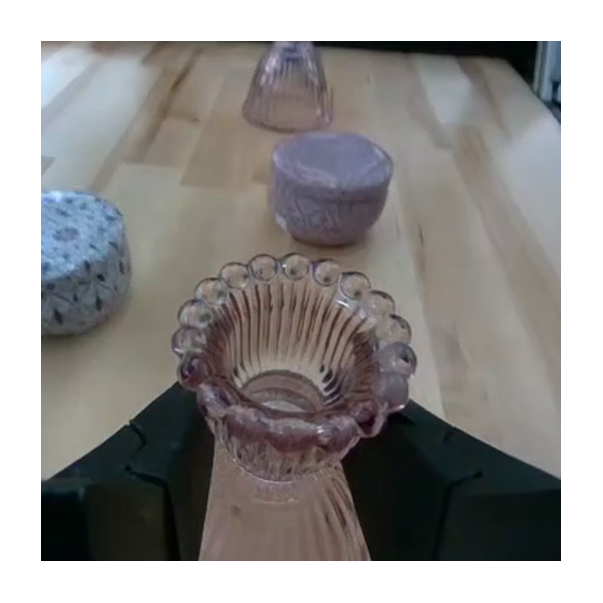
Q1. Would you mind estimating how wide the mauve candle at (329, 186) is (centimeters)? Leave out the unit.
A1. 6

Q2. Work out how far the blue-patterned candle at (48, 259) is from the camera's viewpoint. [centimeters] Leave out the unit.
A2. 18

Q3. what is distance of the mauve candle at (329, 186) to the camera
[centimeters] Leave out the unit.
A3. 23

